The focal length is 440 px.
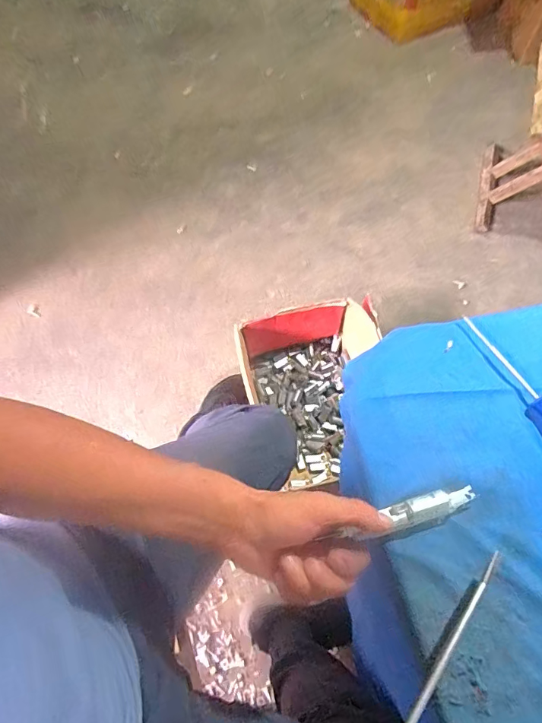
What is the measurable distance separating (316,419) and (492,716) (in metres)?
0.744

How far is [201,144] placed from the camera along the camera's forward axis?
4.975 feet

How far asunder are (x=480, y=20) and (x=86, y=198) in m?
1.573

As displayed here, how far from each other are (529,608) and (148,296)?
1103mm

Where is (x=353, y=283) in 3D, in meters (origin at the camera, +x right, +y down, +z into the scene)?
(0.231, -0.205, 1.235)

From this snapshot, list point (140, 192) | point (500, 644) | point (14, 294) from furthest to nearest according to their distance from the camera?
point (140, 192) > point (14, 294) > point (500, 644)

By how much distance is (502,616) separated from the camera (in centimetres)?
31.1

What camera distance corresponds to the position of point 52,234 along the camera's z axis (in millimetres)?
1378

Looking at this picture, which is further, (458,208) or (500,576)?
(458,208)

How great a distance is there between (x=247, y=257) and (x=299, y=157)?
1.311 ft

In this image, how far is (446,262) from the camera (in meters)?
1.259

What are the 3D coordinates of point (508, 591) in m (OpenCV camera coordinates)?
(0.189, 0.183, 0.320)

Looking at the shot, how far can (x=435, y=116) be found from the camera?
1491mm

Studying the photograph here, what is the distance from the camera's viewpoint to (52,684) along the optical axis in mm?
301

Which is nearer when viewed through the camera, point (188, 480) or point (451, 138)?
point (188, 480)

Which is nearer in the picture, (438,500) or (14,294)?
(438,500)

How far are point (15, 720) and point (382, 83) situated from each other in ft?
6.003

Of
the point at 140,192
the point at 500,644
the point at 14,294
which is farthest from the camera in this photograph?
the point at 140,192

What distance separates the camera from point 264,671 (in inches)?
32.61

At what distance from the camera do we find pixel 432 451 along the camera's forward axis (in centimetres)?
37.3

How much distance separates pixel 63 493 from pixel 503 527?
1.139 ft

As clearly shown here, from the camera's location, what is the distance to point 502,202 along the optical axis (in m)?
1.326

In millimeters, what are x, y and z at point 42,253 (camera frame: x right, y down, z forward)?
(-638, -291, 1346)
